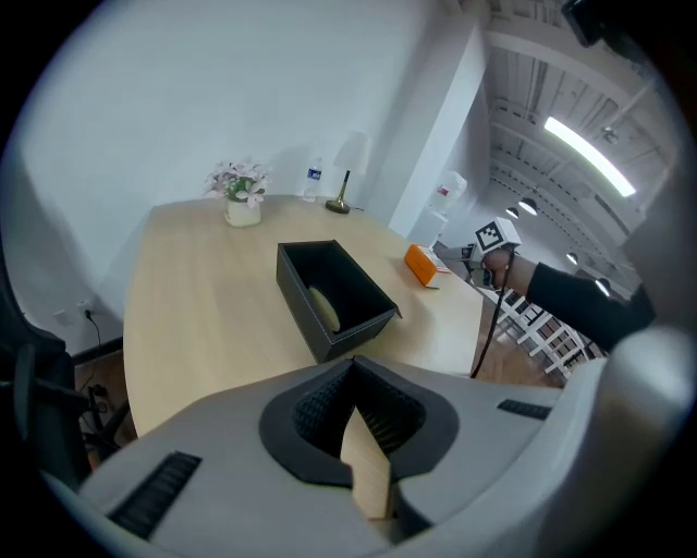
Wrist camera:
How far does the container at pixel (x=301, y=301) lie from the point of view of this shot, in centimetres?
23.4 cm
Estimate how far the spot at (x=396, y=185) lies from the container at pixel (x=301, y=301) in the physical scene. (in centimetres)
113.0 cm
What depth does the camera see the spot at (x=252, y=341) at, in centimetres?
22.2 cm
